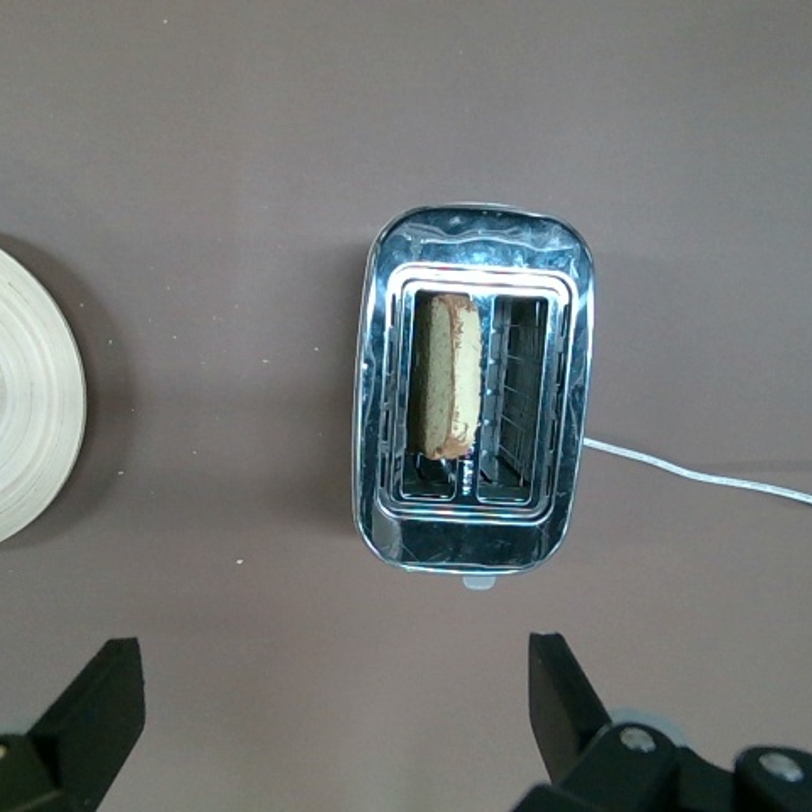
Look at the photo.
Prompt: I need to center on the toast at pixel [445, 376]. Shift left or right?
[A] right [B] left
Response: [A]

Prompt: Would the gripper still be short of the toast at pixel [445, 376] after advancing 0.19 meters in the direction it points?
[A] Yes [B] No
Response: [A]

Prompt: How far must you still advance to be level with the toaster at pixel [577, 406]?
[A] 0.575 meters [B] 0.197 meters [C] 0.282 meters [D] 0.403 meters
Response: [C]

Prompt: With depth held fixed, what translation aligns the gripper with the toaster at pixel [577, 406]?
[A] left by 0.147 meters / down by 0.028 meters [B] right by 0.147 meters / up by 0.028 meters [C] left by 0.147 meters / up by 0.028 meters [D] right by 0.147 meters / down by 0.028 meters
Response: [B]

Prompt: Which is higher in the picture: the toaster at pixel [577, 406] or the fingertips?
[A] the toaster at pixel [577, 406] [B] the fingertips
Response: [A]

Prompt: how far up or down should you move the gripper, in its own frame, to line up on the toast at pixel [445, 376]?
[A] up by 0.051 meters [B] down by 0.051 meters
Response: [A]

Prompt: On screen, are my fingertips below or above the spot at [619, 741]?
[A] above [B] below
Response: [A]

